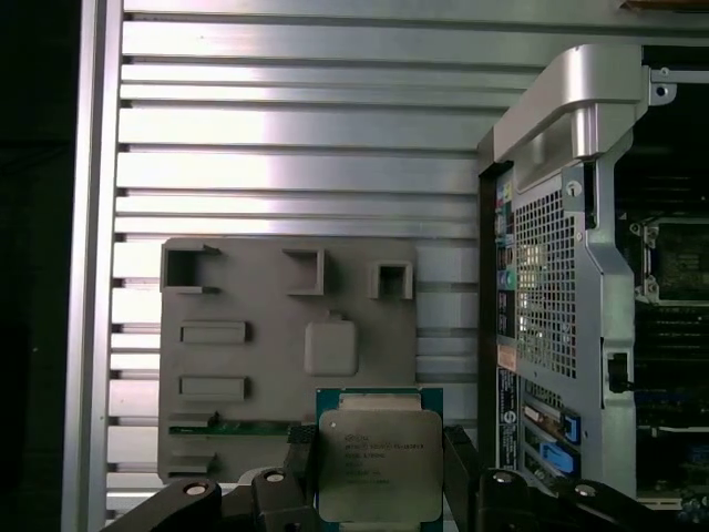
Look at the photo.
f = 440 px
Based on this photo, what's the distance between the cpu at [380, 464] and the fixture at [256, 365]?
24.4 cm
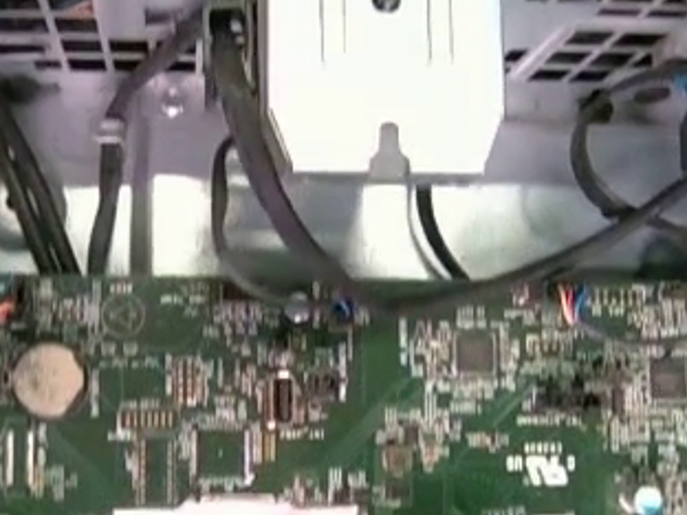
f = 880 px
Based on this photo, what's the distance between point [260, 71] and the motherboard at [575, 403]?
13.9 cm
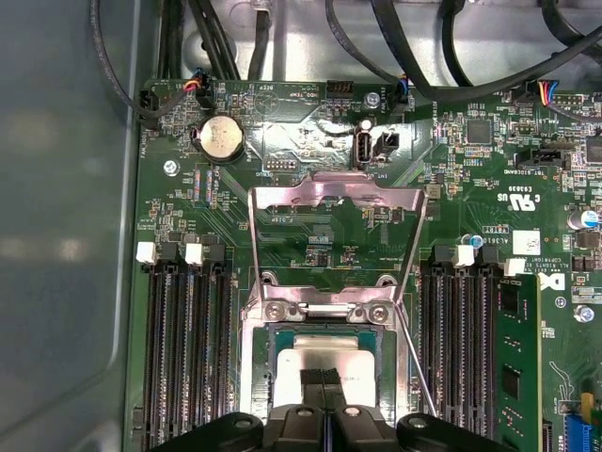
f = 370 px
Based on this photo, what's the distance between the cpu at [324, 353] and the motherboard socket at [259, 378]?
3.3 cm
